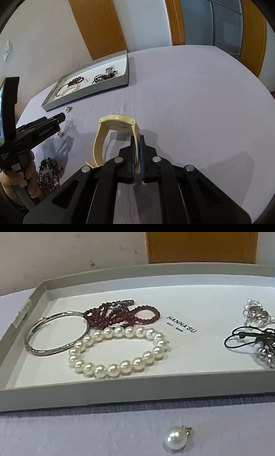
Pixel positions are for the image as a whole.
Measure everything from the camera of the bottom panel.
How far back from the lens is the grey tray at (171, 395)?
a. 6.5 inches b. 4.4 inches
a
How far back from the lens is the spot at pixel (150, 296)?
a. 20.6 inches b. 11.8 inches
b
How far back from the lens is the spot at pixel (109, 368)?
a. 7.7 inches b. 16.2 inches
a
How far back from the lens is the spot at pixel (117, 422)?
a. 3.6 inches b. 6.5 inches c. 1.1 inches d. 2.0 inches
b
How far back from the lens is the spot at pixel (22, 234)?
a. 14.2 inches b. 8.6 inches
a
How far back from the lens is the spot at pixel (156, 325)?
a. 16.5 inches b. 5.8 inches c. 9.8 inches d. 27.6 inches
c
